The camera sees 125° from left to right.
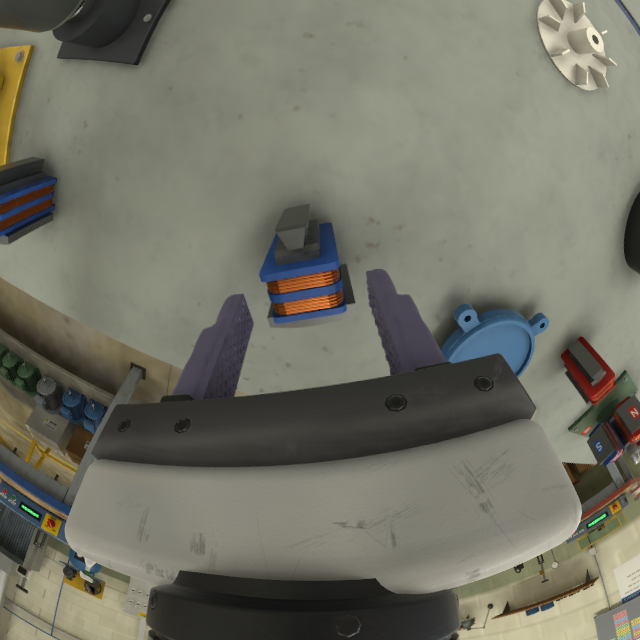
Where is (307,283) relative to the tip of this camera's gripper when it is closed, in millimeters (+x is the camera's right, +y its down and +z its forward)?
(0, -8, 1)

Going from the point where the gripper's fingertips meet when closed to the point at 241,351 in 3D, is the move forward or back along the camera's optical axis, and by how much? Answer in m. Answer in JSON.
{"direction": "back", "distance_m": 0.021}

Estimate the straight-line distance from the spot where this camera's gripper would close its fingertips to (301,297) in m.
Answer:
0.006

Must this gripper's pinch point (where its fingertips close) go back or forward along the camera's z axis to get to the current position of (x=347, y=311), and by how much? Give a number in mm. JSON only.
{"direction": "forward", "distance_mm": 22}

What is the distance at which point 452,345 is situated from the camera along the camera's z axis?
24.9 cm

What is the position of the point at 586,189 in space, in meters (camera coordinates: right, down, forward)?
(0.259, -0.127, 0.179)

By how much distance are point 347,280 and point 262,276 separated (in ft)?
0.22

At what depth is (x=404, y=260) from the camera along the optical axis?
229 mm

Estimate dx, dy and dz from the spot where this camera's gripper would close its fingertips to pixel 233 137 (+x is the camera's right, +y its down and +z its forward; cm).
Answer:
(-5.5, -11.8, 2.1)

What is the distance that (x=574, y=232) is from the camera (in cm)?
20.6

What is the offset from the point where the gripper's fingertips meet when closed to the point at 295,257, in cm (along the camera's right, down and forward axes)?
(-0.6, -2.2, 0.2)

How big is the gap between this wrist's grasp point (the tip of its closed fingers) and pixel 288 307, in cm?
1.5

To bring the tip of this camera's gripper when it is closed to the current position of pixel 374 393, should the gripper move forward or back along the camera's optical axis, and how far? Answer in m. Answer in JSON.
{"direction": "back", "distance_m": 0.090}

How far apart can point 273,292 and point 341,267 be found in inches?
3.00

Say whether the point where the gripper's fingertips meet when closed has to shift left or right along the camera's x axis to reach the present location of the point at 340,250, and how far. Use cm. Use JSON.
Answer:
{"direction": "right", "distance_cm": 2.3}

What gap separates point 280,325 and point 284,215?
69mm

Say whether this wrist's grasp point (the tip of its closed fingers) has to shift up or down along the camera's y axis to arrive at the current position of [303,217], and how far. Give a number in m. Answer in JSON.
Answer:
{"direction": "up", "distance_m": 0.047}

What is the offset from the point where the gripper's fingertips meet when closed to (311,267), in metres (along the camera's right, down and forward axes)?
(0.002, -0.015, -0.005)

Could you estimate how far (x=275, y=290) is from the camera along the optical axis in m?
0.16

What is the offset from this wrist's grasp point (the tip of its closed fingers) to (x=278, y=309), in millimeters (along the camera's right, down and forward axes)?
(-17, 6, 12)
